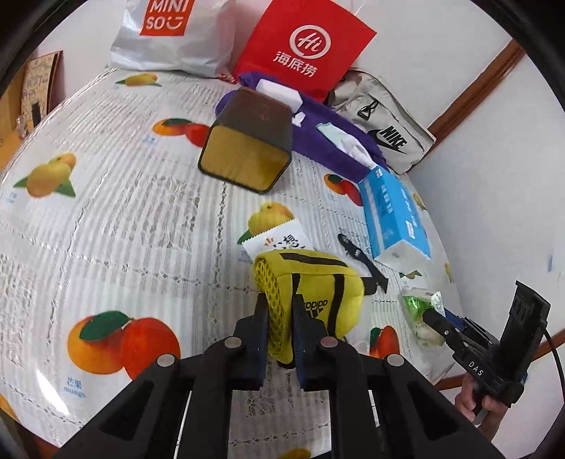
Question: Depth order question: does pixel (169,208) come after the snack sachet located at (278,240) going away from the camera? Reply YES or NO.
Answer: NO

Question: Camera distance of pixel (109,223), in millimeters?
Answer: ~132 mm

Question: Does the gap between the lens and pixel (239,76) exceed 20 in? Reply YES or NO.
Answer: NO

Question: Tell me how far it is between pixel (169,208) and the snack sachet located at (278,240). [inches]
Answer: ~4.0 in

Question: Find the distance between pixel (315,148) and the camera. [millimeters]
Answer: ~304 mm

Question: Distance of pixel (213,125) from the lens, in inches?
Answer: ~6.3 in

